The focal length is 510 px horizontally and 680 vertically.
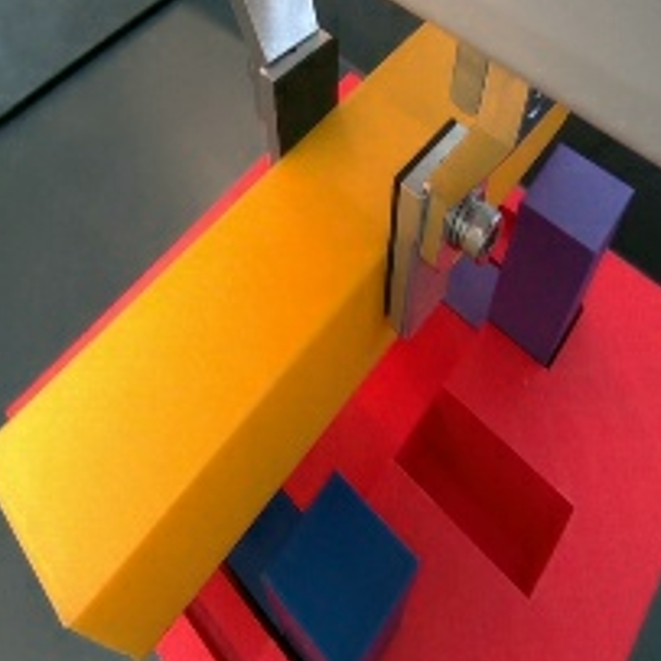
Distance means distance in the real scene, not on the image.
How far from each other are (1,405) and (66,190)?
12.7 centimetres

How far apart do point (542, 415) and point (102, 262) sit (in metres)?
0.267

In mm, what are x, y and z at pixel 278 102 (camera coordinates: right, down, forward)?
(-13, -43, 130)

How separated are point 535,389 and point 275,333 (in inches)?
5.71

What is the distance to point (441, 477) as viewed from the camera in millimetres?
244

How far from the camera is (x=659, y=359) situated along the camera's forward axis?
0.715ft

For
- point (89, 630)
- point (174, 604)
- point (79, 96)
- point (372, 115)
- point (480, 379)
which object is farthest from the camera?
point (79, 96)

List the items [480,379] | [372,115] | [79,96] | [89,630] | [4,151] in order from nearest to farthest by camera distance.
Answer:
[89,630], [372,115], [480,379], [4,151], [79,96]

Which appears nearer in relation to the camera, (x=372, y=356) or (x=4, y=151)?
(x=372, y=356)

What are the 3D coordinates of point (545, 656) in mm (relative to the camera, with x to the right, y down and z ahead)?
(73, 83, 169)

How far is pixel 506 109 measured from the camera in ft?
0.325

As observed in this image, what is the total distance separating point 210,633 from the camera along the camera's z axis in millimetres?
186

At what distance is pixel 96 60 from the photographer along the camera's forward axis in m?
0.416

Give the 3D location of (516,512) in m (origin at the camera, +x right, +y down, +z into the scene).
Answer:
(0.083, 0.061, 0.223)

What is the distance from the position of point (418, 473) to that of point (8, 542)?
0.672ft

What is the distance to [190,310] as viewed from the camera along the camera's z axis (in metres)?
0.112

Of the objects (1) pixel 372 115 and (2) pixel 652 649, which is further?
(2) pixel 652 649

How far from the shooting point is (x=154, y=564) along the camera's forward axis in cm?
9.6

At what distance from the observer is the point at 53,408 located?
0.100 metres

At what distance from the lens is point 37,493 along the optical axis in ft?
0.303

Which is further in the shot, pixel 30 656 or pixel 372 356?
pixel 30 656

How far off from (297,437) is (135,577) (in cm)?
4.5

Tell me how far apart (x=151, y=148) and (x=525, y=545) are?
311mm
